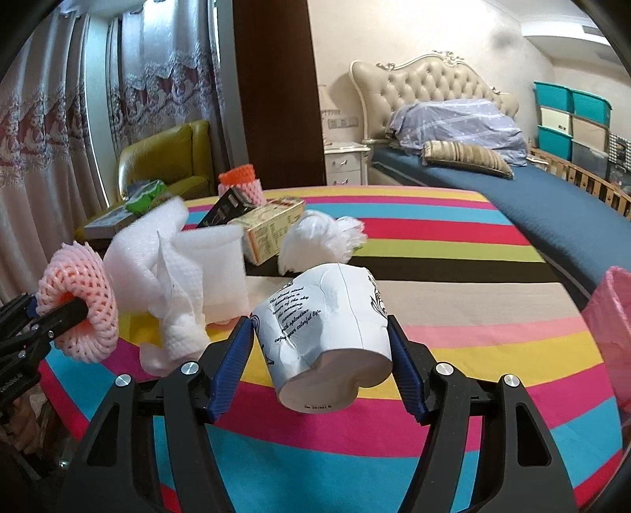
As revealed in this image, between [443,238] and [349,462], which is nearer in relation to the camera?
[349,462]

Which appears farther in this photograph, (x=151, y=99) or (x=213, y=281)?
(x=151, y=99)

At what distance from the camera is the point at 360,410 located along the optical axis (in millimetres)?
138

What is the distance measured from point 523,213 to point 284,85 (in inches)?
38.27

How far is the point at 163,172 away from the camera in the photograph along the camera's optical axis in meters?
1.39

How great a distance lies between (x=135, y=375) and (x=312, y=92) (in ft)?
2.89

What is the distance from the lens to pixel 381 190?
1.577 feet

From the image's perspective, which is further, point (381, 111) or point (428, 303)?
point (381, 111)

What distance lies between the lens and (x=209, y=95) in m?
1.41

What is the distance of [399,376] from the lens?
8.6cm

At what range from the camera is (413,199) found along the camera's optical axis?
42.6 centimetres

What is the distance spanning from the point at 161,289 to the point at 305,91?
805 mm

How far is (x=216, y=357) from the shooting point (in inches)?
3.26

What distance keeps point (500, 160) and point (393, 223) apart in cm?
124.6

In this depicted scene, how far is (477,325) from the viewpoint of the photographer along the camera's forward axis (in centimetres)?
17.9

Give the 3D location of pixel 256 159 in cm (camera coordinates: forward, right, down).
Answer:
(79.5, -22.0, -36.0)

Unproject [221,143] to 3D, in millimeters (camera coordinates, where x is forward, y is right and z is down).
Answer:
(1614, -742, -899)

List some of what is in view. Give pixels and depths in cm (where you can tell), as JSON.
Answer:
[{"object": "pink bin", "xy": [609, 335]}, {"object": "counter", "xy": [453, 252], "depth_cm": 27.5}, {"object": "crushed paper cup", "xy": [323, 328], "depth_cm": 9.2}]
